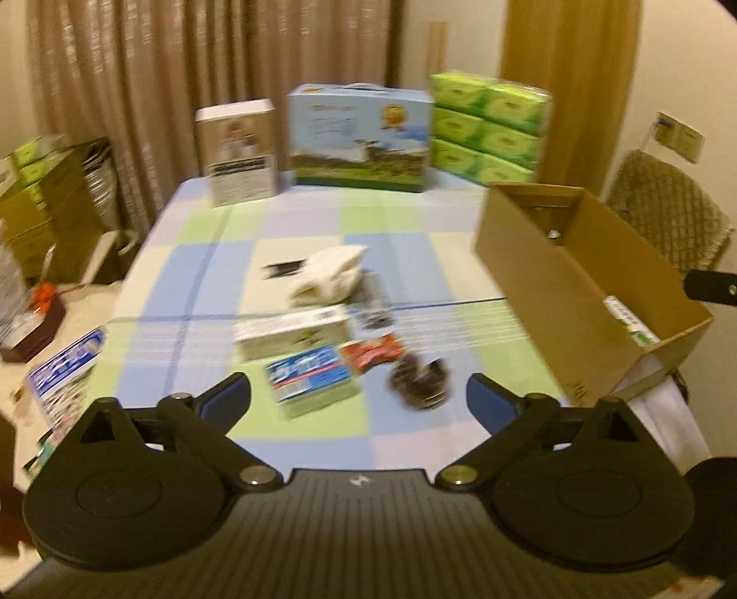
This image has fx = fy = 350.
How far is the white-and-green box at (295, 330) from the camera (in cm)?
39.7
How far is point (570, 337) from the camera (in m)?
0.339
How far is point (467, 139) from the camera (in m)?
0.717
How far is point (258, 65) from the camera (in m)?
1.200
